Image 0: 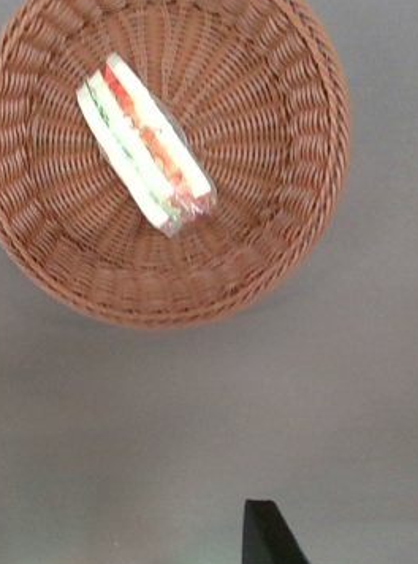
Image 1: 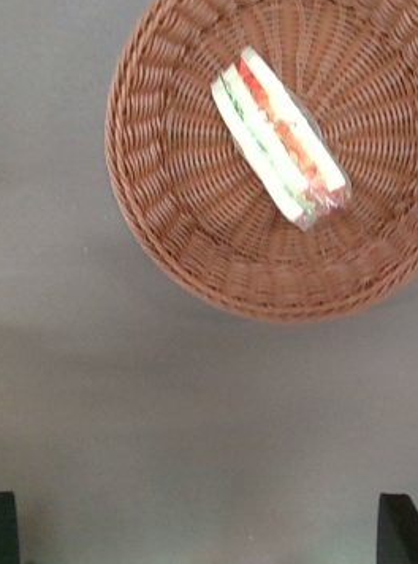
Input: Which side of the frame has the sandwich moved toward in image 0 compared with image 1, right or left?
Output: left
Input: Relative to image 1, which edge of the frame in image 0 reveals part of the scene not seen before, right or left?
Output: right
